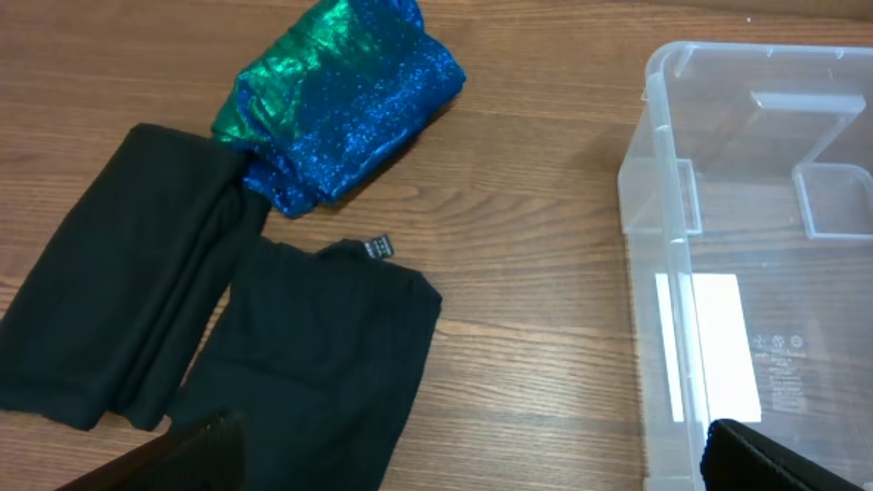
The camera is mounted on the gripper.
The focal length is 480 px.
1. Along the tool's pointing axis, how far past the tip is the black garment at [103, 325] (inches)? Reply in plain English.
To be level with the black garment at [103, 325], the gripper must still advance 8.6 in.
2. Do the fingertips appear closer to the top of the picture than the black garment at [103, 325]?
No.
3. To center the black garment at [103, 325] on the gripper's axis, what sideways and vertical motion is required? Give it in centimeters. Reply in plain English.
To center the black garment at [103, 325] on the tool axis, the gripper moves 26.8 cm left and 11.7 cm down.
